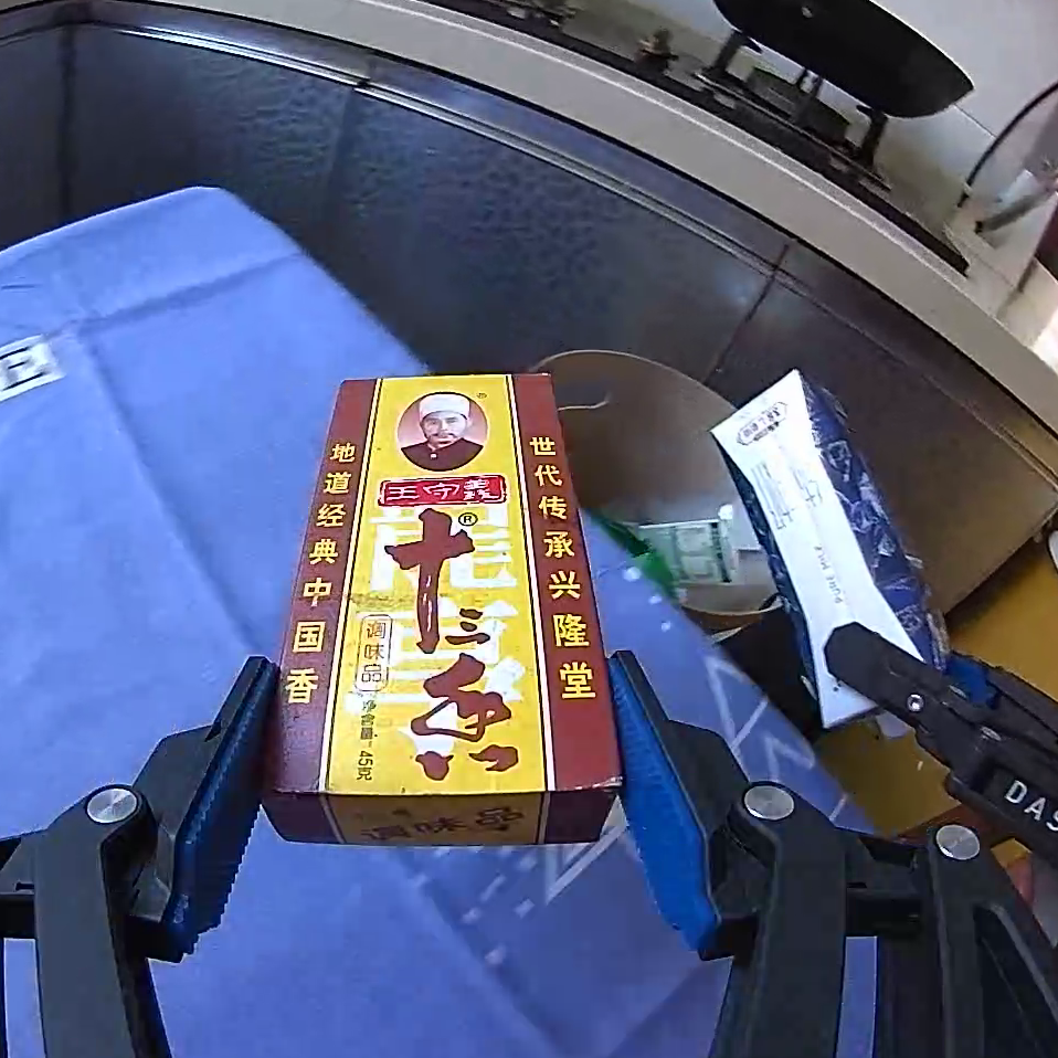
From the image, the width of the box at (441, 702) is estimated at 5.2 centimetres.
The distance from the camera to the box at (441, 702) is 10.2 centimetres.
